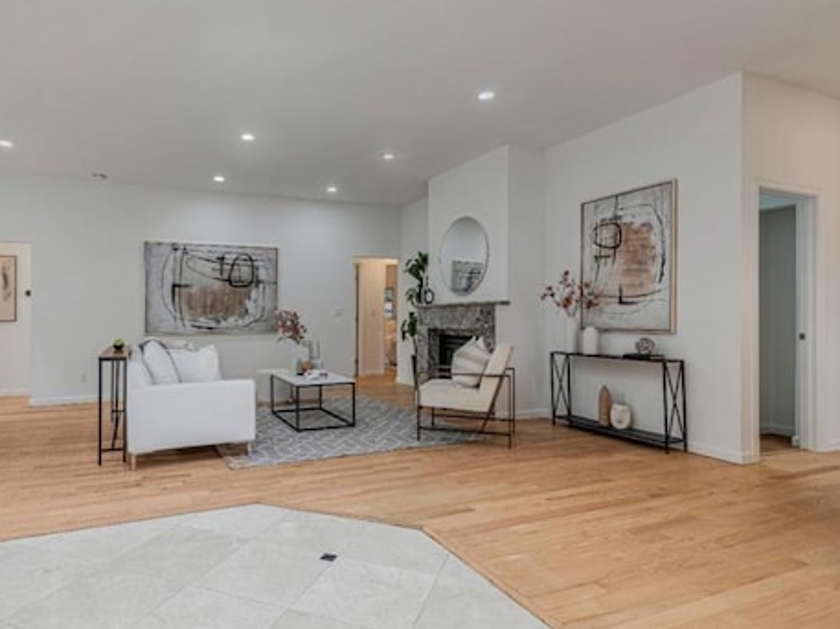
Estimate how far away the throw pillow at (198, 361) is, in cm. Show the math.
Endpoints: (174, 363), (220, 363)
Real size ≈ 34.3 cm
Size in the image = 220 - 174 = 46 px
Focal length ≈ 540 px
Depth = focal length · real size / size in the image = 540 · 34.3 / 46 = 402.7 cm
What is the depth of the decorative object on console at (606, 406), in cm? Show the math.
Endpoints: (606, 385), (604, 426)
Real size ≈ 35.8 cm
Size in the image = √((606 - 604)² + (426 - 385)²) = 41 px
Depth = focal length · real size / size in the image = 540 · 35.8 / 41 = 471.5 cm
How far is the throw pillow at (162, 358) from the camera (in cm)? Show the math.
Endpoints: (148, 338), (168, 384)
Real size ≈ 35.8 cm
Size in the image = √((168 - 148)² + (384 - 338)²) = 50 px
Depth = focal length · real size / size in the image = 540 · 35.8 / 50 = 386.6 cm
